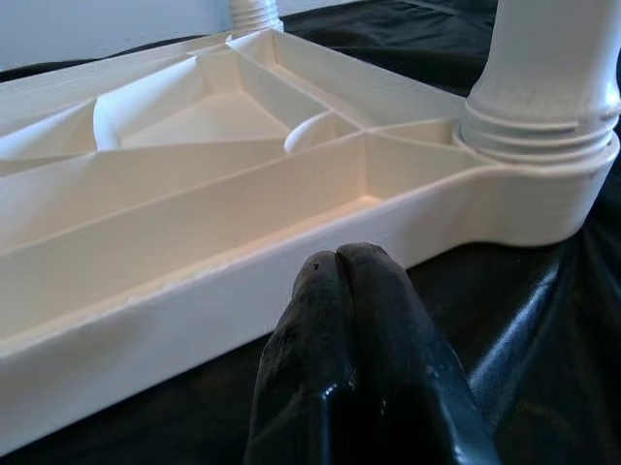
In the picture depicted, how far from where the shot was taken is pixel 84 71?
0.284 metres

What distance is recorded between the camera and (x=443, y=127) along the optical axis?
6.66 inches

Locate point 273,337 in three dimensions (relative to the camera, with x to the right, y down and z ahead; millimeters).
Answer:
(-7, 20, 70)

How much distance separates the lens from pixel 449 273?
143mm

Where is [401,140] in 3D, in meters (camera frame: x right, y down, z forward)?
(0.037, -0.035, 0.159)

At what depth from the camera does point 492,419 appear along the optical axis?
10.3cm

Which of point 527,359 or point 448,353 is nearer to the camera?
point 448,353

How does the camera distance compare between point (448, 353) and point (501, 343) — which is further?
point (501, 343)

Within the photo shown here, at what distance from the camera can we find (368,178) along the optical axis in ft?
0.554

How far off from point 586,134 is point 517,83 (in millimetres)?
27

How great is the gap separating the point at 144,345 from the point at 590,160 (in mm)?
152

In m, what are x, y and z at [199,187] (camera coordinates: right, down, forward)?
(-0.040, -0.014, 0.140)

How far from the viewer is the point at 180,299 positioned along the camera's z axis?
107 millimetres

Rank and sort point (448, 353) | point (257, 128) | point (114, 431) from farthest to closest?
point (257, 128)
point (114, 431)
point (448, 353)

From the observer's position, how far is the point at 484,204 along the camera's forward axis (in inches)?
5.62

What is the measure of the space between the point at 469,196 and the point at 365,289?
0.281ft

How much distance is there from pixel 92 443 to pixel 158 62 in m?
0.265

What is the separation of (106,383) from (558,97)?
16.5cm

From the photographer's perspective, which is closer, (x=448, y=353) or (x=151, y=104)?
(x=448, y=353)

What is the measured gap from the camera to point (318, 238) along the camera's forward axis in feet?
0.373

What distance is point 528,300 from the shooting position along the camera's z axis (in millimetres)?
127

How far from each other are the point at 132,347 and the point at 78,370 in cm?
1.5

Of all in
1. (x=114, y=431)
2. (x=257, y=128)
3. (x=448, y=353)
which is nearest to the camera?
(x=448, y=353)
